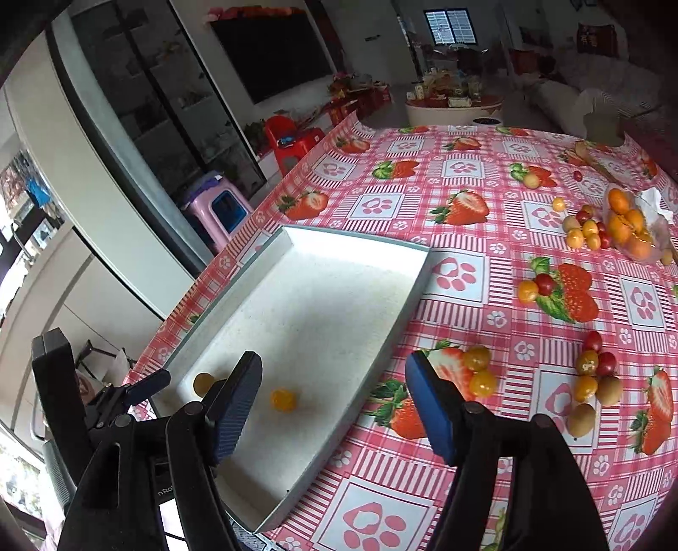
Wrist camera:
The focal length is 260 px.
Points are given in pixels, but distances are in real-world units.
The direct distance between pixel (227,327) and pixel (480,221) works out to 34.3 centimetres.
Of pixel (426,207) and pixel (480,221), the more distant from the viewpoint is pixel (426,207).
By my estimate, pixel (227,327) is 30.2 centimetres from the camera.
By my estimate, pixel (481,116) is 118.1 centimetres from the camera.
The distance of pixel (433,224) from pixel (481,116) is about 157.2 centimetres.
Pixel (385,205) sits 36.5 centimetres from the camera.
